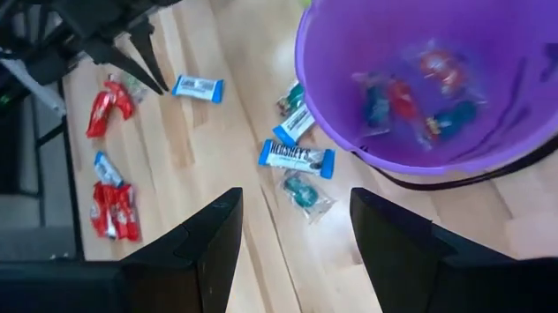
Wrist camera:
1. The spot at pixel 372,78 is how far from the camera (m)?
Approximately 0.316 m.
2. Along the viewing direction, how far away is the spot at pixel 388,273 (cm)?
Approximately 8.1 cm.
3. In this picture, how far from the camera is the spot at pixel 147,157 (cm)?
Approximately 45.9 cm.
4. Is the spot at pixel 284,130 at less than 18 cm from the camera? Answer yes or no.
No.
